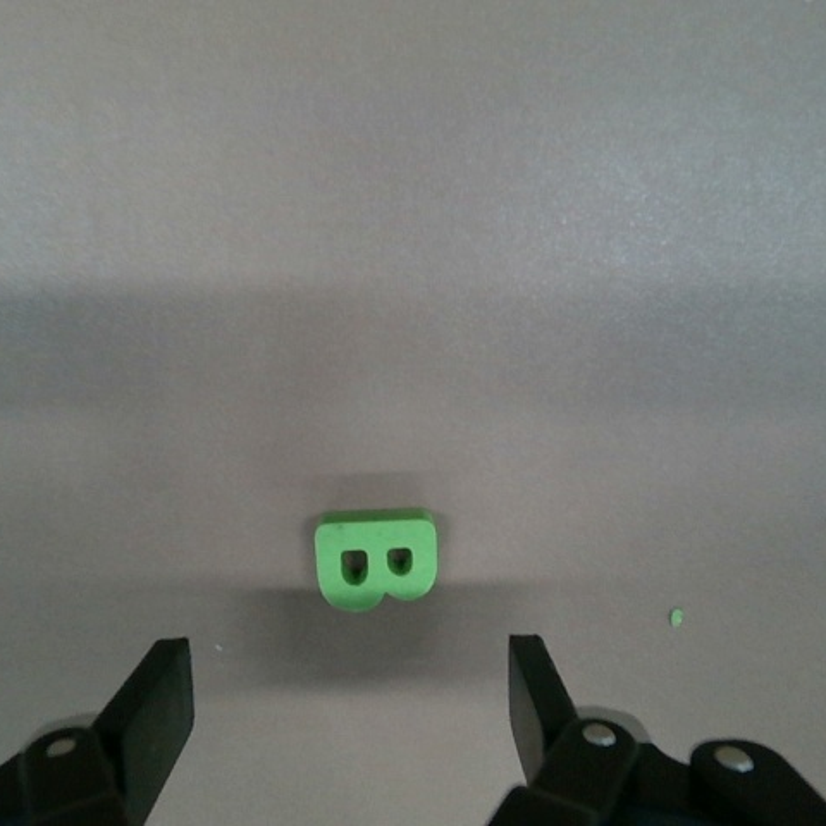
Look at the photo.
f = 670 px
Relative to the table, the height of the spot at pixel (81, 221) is 0 mm.
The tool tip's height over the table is 18 mm.
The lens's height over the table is 168 mm.
